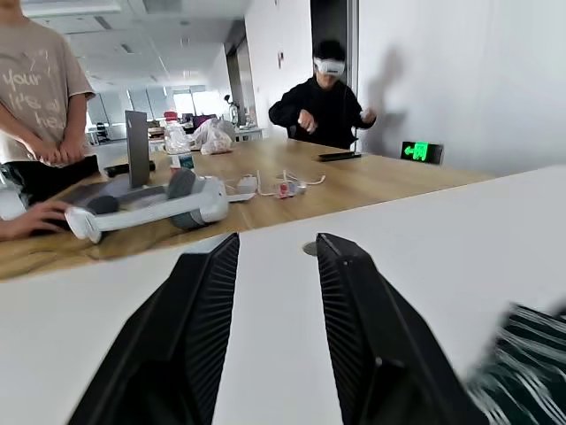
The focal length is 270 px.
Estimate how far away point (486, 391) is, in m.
0.196
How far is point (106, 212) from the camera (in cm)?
45.3
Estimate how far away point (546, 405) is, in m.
0.181
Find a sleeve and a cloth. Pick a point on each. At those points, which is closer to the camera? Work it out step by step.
Sleeve: pixel (77, 83), depth: about 104.4 cm
Cloth: pixel (42, 73), depth: about 94.3 cm
Comparison: 94.3 < 104.4
Closer to the camera: cloth
